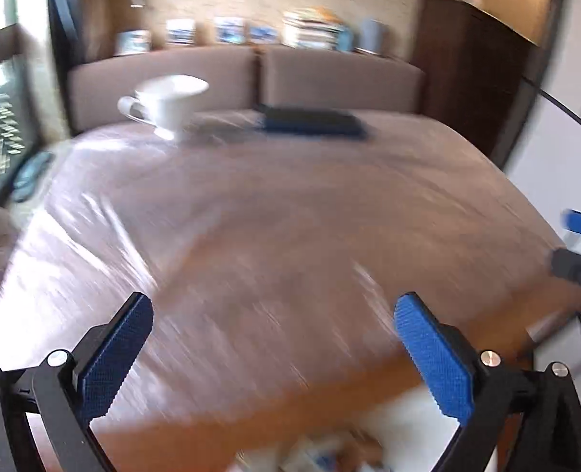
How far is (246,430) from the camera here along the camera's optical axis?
0.503 ft

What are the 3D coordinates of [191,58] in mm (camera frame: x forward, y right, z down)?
(1122, -443, -810)

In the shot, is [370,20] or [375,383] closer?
[375,383]

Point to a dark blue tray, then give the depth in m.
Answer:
(312, 121), 0.403 m

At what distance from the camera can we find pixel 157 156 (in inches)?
13.01

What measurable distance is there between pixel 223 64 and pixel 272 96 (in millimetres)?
295

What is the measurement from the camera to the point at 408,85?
146.3 centimetres

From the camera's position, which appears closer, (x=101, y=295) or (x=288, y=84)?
(x=101, y=295)

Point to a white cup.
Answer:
[169,105]

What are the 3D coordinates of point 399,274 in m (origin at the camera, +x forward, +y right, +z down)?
(0.250, 0.097, 0.035)

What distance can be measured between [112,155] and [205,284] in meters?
0.243

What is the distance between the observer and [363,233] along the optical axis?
281 millimetres

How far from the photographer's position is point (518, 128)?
35.61 inches

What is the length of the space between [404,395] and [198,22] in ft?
5.667

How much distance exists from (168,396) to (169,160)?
26.6 centimetres

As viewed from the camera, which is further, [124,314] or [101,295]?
[101,295]

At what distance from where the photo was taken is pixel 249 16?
50.10 inches

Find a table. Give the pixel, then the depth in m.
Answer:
[274, 215], 0.282 m

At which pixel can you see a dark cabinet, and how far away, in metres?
[466,71], 1.276 metres

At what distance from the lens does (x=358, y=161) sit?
369 mm

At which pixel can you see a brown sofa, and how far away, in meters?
(322, 81), 1.349 meters

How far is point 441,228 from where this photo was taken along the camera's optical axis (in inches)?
11.80
